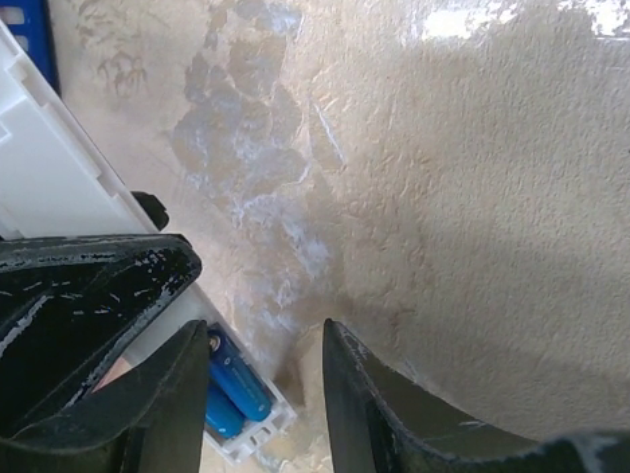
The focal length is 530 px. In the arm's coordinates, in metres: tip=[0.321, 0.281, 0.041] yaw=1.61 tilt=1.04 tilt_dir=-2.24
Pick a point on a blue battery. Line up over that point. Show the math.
Blue battery: pixel (231, 374)
Where the gripper would land: (339, 310)
Gap right in the image ≈ -0.013 m
Gap up in the image ≈ -0.018 m
Image right, in the arm's axes = (cos(yaw), sin(yaw)) = (cos(1.61), sin(1.61)) = (-0.039, 0.999)
Image up, in the arm's axes = (-sin(yaw), cos(yaw)) = (-0.999, -0.039)
Move = gap right * image right + gap up * image up = -0.013 * (-0.039, 0.999) + (-0.018) * (-0.999, -0.039) = (0.018, -0.012) m
New position = tip + move = (0.321, 0.281) + (0.018, -0.012) = (0.339, 0.269) m
Length of the move = sqrt(0.018^2 + (-0.012)^2) = 0.022 m
Lined up already (within 0.02 m)? 0.022 >= 0.02, so no
